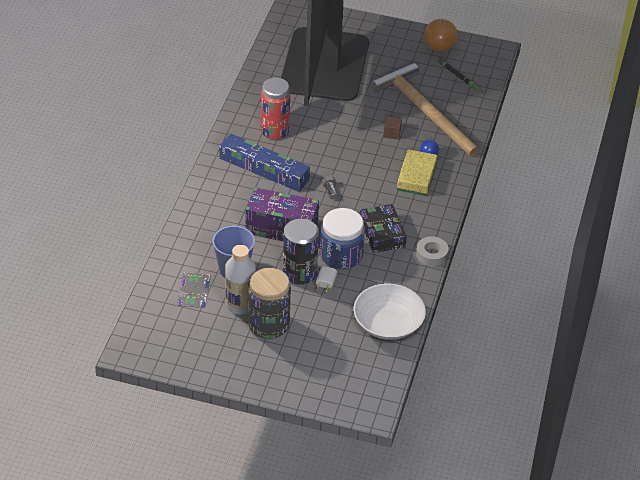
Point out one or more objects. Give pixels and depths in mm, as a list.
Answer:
- box [277,212]: 3548 mm
- bolt [330,186]: 3674 mm

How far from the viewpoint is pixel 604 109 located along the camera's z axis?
4.97m

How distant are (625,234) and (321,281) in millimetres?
1387

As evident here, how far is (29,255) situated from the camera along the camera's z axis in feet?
14.84

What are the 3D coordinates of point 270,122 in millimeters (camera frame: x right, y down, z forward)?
(-102, -242, 3755)

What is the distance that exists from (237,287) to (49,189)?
4.647 feet

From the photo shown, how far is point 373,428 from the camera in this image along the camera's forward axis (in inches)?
128.75

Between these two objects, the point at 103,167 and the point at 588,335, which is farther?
the point at 103,167

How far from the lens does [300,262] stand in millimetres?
3459

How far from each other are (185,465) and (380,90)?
95.0 cm

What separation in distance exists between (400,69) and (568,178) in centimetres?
100.0

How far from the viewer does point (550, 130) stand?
16.100 ft

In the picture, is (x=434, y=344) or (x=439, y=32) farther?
(x=434, y=344)

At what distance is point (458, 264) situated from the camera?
454.8 centimetres

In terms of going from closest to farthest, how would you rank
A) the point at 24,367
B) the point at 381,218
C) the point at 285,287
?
the point at 285,287, the point at 381,218, the point at 24,367

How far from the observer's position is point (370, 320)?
344.6 cm

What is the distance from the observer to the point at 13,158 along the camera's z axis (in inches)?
187.57

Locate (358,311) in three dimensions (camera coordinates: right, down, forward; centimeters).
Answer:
(7.3, 13.5, 343.8)
